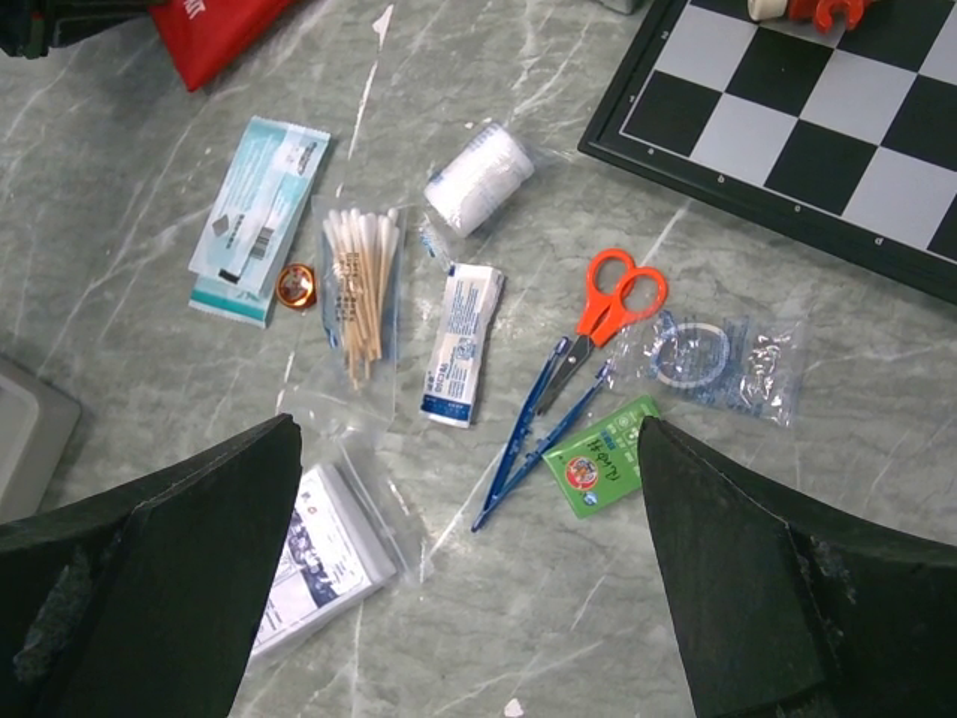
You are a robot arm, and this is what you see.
Operator: What's the depth of the blue plastic tweezers at [503, 482] in this frame, in centimeters?
Robot: 29.6
Operator: What's the depth of the white gauze roll at [494, 165] in this frame, in centimeters?
Robot: 29.1
Operator: What's the depth of the orange-handled scissors at [606, 314] in this frame, in centimeters?
Robot: 29.3
Operator: What would the white gauze roll at [494, 165] measure tip to tip, in centimeters?
Robot: 5.1
